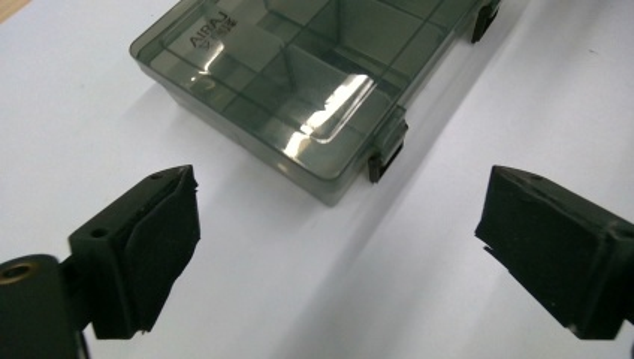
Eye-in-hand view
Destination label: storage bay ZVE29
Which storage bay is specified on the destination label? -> The specified storage bay is ZVE29.
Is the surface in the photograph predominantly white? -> Yes, it is.
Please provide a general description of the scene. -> A translucent, grey-green plastic case with internal dividers and dark latches lies on a white surface, extending beyond the top of the view. Two black gripper fingers are visible at the lower left and the right, with an open gap between them.
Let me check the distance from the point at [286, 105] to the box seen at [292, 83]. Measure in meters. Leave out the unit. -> 0.013
